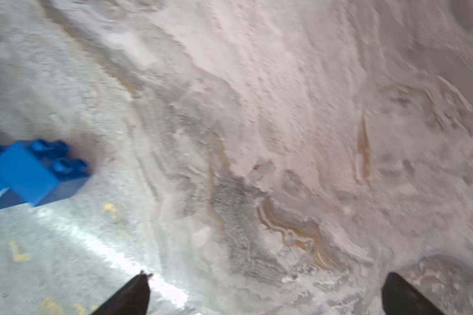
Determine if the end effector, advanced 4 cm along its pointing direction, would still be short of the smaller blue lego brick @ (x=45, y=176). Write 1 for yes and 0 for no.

1

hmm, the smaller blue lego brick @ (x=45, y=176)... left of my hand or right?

Left.

